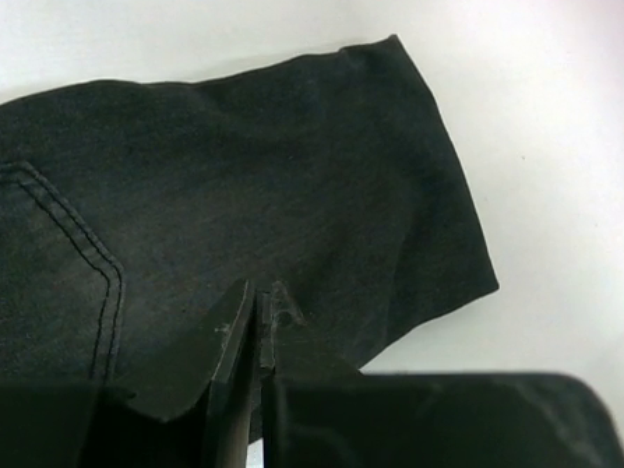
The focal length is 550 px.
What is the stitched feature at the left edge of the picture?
A pocket
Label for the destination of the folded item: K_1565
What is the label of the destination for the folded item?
K_1565
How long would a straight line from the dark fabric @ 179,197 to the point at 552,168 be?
0.306 metres
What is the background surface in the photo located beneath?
The pale surface lies beneath a dark garment.
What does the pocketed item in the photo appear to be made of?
It appears to be made of denim.
